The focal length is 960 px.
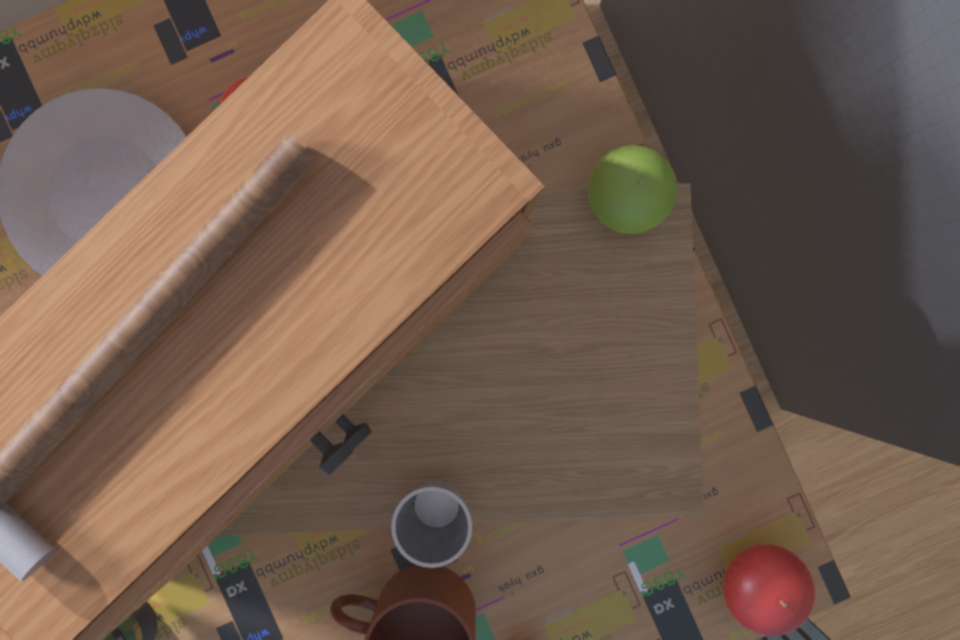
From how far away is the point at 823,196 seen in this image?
3.767ft

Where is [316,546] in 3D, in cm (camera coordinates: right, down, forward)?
(-14.9, 20.7, 88.1)

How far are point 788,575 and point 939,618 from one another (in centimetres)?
116.9

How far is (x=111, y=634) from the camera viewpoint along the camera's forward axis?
2.602 ft

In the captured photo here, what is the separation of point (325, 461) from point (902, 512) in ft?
4.679

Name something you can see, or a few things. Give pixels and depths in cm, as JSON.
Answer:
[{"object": "mug", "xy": [415, 614], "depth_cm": 87.7}]

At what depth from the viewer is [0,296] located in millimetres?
879

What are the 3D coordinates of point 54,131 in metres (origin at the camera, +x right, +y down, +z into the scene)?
(-0.382, -0.169, 0.865)

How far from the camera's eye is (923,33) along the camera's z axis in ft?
2.620

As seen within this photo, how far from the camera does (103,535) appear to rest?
2.057 ft

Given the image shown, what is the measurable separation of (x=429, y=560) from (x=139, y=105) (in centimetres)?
47.4

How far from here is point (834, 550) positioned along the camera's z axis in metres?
1.770

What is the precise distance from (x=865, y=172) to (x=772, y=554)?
43.0 centimetres

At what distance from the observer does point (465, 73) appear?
87.8 cm

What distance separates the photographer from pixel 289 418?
0.626 metres

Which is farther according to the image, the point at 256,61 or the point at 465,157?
the point at 256,61

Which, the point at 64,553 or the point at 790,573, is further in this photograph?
the point at 790,573

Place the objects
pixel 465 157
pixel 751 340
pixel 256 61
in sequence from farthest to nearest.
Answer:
pixel 751 340 > pixel 256 61 > pixel 465 157
